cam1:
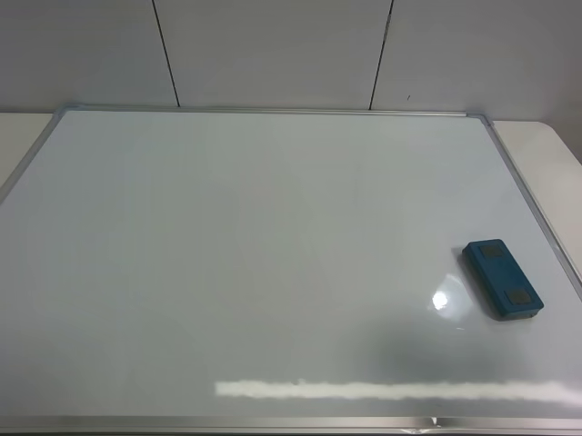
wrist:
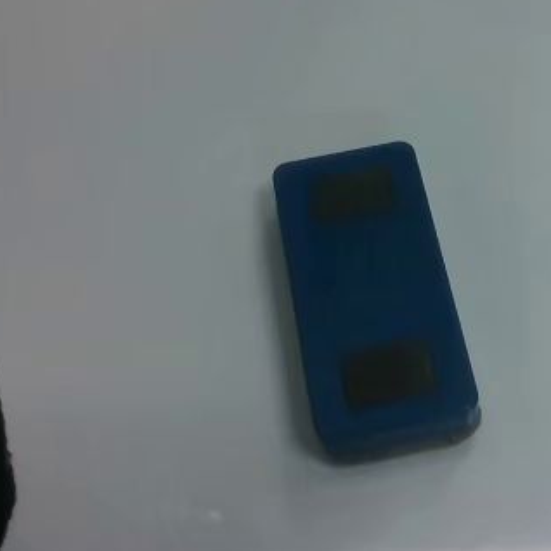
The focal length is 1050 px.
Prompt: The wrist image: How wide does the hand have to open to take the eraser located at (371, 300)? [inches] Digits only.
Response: 2.1

